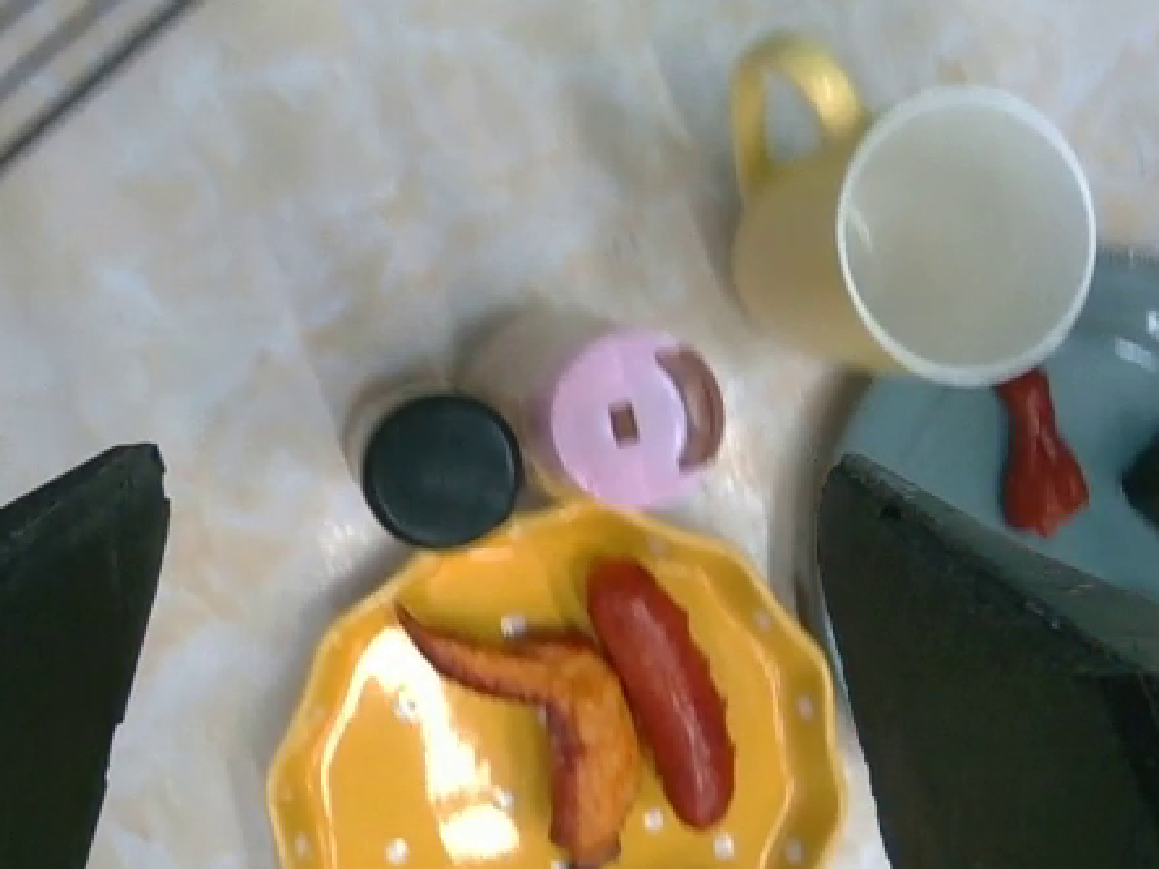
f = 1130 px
Question: How wide is the sausage near (643, 630), for grasping purposes? [cm] Leave out the unit.
Answer: 2.8

Question: how far away is the sausage near (643, 630) from the camera in this shot
[cm] Leave out the unit.
Answer: 36.3

Question: Can you estimate how long the sausage near (643, 630) is? [cm] Leave out the unit.
Answer: 9.3

